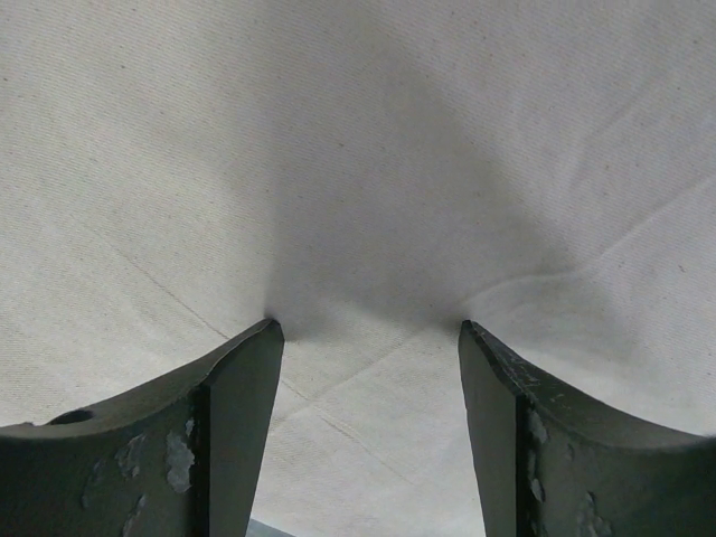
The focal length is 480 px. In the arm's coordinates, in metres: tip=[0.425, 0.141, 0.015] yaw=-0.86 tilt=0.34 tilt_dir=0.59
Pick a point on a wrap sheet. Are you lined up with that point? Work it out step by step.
Wrap sheet: pixel (374, 170)
Where the gripper would land: (368, 326)
Error right in the image ≈ 0.002 m
Error up in the image ≈ 0.051 m
Image right, in the arm's axes = (cos(yaw), sin(yaw)) = (cos(-0.86), sin(-0.86)) = (0.652, -0.758)
Image up, in the arm's axes = (-sin(yaw), cos(yaw)) = (0.758, 0.652)
Move = error right × image right + error up × image up = 0.002 × (0.652, -0.758) + 0.051 × (0.758, 0.652) = (0.040, 0.032) m
Target = tip + move = (0.425, 0.141) + (0.040, 0.032) = (0.465, 0.173) m
Length of the move = √(0.040² + 0.032²) = 0.051 m
Lined up (within 0.02 m)? 0.051 ≥ 0.02, so no
